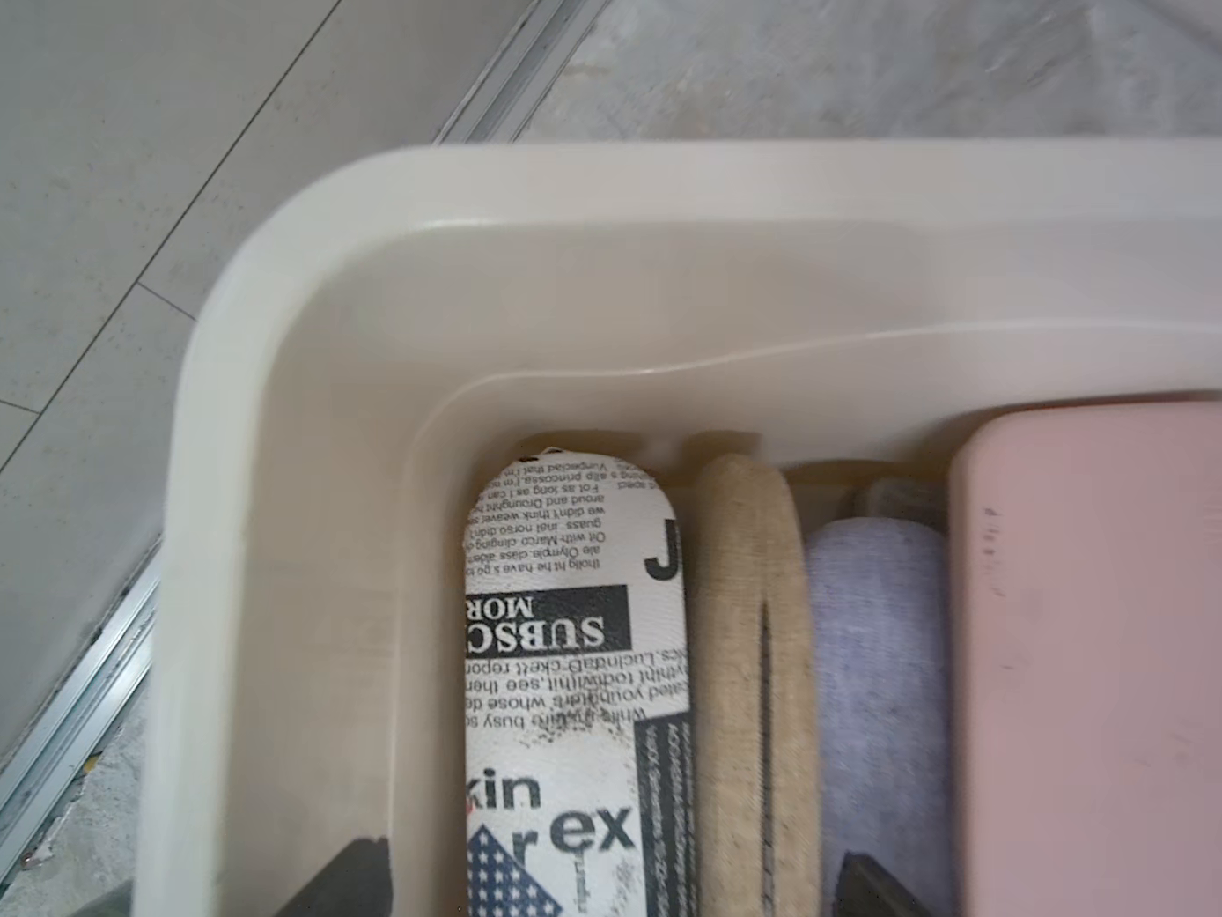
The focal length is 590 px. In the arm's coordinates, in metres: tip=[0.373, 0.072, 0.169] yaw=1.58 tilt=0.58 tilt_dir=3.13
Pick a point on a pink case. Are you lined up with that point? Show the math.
Pink case: pixel (1142, 791)
Going straight down, the gripper lands at: (614, 761)
Offset right in the image ≈ 0.130 m
Offset up in the image ≈ -0.006 m
Image right, in the arm's axes = (cos(yaw), sin(yaw)) = (cos(1.58), sin(1.58)) = (-0.009, 1.000)
Image up, in the arm's axes = (-sin(yaw), cos(yaw)) = (-1.000, -0.009)
Move = offset right × image right + offset up × image up = 0.130 × (-0.009, 1.000) + (-0.006) × (-1.000, -0.009) = (0.005, 0.130) m
Target = tip + move = (0.373, 0.072) + (0.005, 0.130) = (0.378, 0.202) m
Distance to move = √(0.005² + 0.130²) = 0.130 m
Lined up (within 0.02 m)? 0.130 ≥ 0.02, so no
